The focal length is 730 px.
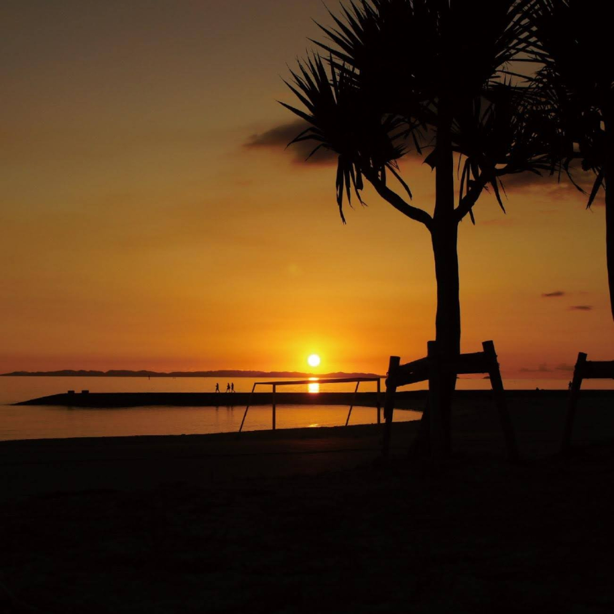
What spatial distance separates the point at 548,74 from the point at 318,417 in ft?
170

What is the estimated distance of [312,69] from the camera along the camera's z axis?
11.1 m

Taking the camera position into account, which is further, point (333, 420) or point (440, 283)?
point (333, 420)

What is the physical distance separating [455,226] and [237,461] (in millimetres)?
4813

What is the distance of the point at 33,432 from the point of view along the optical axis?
168 feet

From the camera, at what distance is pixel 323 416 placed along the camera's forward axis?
63.3 metres

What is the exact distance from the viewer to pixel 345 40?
1089 cm

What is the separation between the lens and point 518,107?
37.2ft

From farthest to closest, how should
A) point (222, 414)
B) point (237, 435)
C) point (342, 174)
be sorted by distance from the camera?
point (222, 414)
point (237, 435)
point (342, 174)

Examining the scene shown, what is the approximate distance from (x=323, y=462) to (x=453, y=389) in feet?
7.21

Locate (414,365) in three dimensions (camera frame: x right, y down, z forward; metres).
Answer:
(1.49, 0.80, 10.10)

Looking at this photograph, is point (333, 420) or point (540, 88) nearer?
point (540, 88)

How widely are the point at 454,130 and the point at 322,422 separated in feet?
137

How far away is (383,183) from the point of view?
1112cm

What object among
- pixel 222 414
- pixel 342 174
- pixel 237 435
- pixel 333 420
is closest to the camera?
pixel 342 174

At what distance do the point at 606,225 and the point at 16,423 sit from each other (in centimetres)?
6284

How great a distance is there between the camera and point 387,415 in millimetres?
10422

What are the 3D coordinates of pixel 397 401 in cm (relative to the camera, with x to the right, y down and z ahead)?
(949, 994, 7675)

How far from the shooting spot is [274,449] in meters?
12.9

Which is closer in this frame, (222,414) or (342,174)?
(342,174)

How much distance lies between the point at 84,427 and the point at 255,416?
16.5m

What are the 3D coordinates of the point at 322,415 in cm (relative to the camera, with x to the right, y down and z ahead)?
(141, 973, 6581)

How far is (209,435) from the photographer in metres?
19.2
